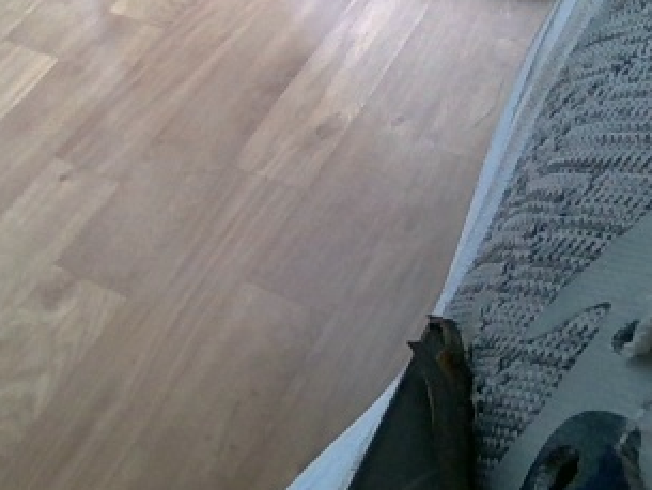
Query: i need the depth for the spot at 272,461
Use centimetres. No need to be exact. Reply in plain English.
Result: The photo places the spot at 272,461 at a depth of 82 cm.
Query: i need the depth for the spot at 137,232
Use centimetres. No need to be exact. Reply in plain English.
Result: The photo places the spot at 137,232 at a depth of 100 cm.
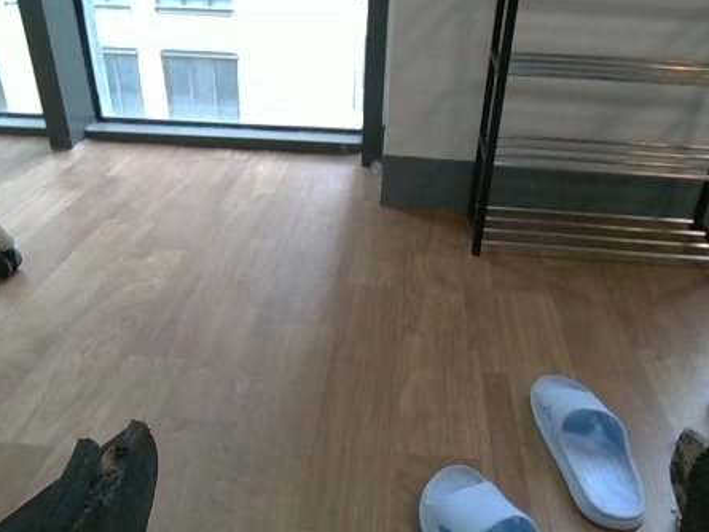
Query: i need the depth for the spot at 655,496
Use centimetres. No need to be exact. Reply in plain English.
Result: The photo places the spot at 655,496 at a depth of 73 cm.
Query: i need the depth for the spot at 638,381
Use centimetres. No need to be exact. Reply in plain English.
Result: The photo places the spot at 638,381 at a depth of 91 cm.
